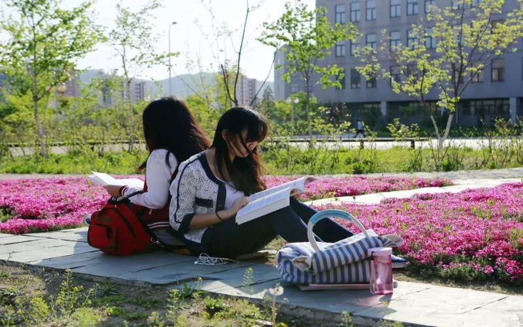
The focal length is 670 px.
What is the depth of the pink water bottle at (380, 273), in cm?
407.4
